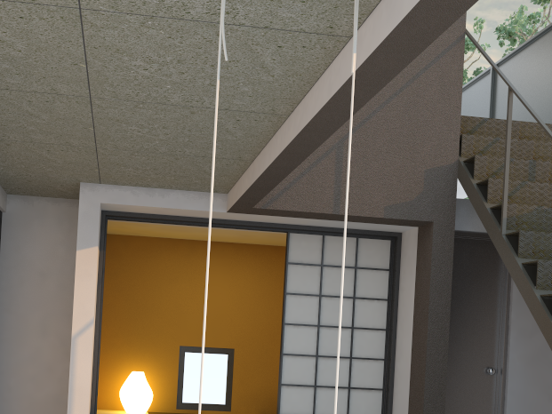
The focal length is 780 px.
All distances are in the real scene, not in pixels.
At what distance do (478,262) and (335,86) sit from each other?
388 centimetres

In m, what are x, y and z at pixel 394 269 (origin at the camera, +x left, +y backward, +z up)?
(-1.02, -6.86, -0.54)

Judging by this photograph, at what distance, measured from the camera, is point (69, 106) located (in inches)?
159

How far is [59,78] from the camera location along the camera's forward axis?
143 inches

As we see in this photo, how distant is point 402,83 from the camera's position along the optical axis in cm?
634

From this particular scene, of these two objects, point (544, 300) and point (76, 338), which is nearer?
point (544, 300)

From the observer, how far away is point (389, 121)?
6.28 m

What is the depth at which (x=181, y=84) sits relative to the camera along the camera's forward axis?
12.0ft

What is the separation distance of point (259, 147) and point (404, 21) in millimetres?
2282

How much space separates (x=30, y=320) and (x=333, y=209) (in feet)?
9.04

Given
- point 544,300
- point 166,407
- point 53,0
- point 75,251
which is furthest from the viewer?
point 166,407

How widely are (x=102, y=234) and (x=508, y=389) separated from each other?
3.57m

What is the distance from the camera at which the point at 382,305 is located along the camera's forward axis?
22.5 ft

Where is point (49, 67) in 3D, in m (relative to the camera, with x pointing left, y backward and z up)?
(0.98, -3.48, 0.60)

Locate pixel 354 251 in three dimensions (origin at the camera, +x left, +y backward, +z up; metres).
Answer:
(-0.67, -6.88, -0.39)

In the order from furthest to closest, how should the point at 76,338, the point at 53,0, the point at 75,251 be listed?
the point at 75,251, the point at 76,338, the point at 53,0

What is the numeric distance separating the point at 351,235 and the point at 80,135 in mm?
2947

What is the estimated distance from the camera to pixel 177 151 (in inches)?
194

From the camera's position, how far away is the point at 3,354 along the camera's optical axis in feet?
21.3

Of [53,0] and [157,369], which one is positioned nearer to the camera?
[53,0]

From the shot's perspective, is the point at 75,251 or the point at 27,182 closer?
the point at 27,182

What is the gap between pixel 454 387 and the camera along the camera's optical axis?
650 cm

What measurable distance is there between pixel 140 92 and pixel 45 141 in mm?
1273
